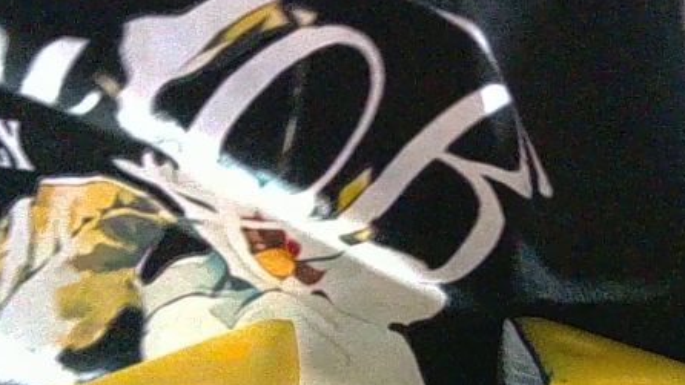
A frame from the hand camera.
Question: Give the fingertip-relative position of the printed lettering @ column 294, row 106, gripper frame. A rough figure will do. Spell it out.
Answer: Two centimetres left, four centimetres up, one centimetre forward

